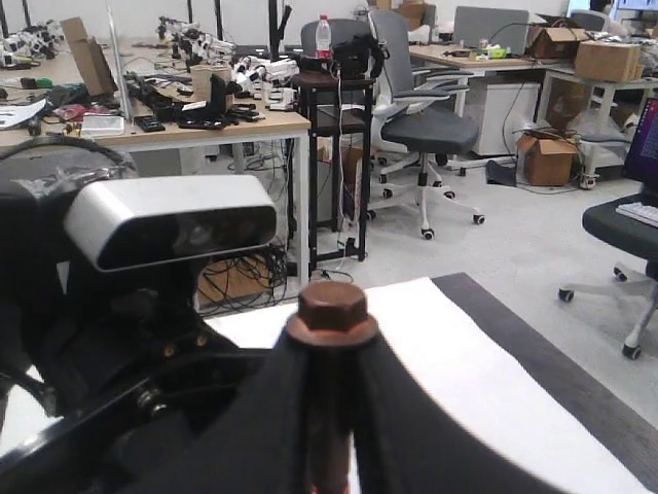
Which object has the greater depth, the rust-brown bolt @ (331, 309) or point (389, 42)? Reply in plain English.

That's point (389, 42).

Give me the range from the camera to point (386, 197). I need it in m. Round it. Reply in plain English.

It's 3.1m away.

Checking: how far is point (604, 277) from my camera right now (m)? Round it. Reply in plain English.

2.3m from the camera.

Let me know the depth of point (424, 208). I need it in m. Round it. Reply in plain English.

The depth is 2.8m.

